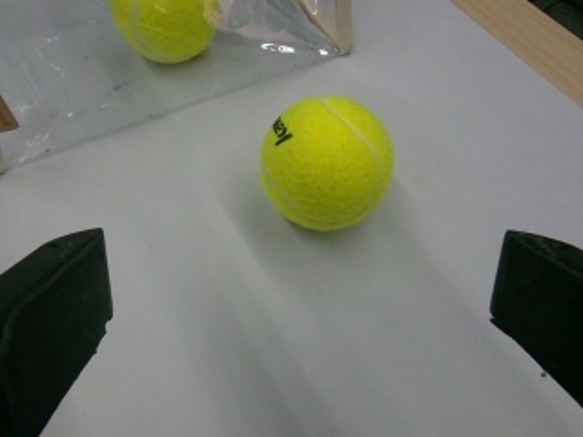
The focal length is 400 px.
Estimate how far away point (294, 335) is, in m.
0.192
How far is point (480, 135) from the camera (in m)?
0.256
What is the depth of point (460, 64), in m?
0.287
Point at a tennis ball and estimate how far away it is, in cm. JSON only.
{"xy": [328, 153], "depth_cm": 16.9}
